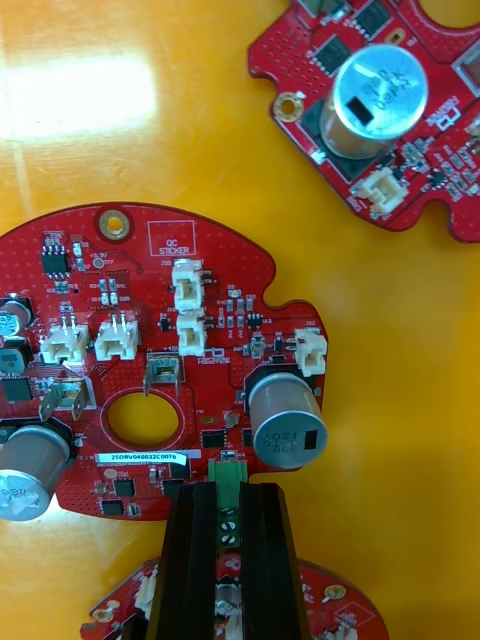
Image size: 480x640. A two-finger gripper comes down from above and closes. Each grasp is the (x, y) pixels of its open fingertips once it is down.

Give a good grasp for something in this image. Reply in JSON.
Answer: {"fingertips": [[265, 162], [452, 138]]}

